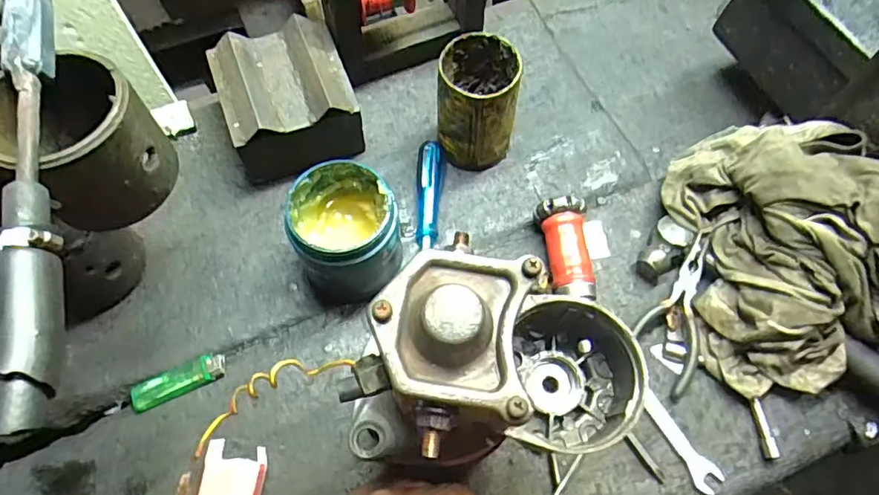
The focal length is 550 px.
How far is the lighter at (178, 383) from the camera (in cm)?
47.9
